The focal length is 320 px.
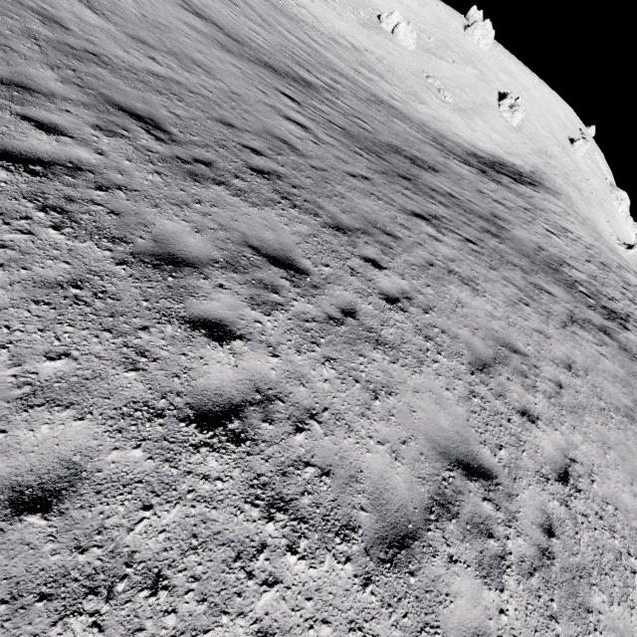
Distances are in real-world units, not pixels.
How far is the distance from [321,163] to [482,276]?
5.89 m

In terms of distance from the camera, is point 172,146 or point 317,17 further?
point 317,17

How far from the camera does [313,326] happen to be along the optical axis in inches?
181

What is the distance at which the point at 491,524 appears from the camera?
3.96m

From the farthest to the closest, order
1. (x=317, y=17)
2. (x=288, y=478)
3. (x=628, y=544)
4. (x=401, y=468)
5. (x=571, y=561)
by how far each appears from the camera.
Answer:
(x=317, y=17)
(x=628, y=544)
(x=571, y=561)
(x=401, y=468)
(x=288, y=478)

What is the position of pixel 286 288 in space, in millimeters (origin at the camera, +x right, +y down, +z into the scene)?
(-495, -464, 4871)

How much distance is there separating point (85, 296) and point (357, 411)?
327cm

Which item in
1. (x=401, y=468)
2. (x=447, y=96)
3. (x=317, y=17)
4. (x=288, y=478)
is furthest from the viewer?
(x=447, y=96)

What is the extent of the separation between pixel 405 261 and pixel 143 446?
260 inches

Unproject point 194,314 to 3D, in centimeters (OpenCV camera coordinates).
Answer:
(-145, -5, 374)

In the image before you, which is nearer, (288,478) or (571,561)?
(288,478)

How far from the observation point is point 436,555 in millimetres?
3332

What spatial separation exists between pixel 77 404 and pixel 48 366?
43cm

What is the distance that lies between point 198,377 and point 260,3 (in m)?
39.8

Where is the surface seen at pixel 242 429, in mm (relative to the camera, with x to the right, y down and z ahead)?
(-752, 1096, 3145)

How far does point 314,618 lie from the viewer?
8.16 feet

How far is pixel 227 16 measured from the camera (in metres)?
17.8

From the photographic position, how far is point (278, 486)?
2.97 meters

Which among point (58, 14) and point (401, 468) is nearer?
point (401, 468)

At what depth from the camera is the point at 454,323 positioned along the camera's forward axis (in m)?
6.77

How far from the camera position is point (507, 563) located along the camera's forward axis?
372 centimetres

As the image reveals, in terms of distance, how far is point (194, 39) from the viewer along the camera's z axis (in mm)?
11820

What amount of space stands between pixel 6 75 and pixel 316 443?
729 cm
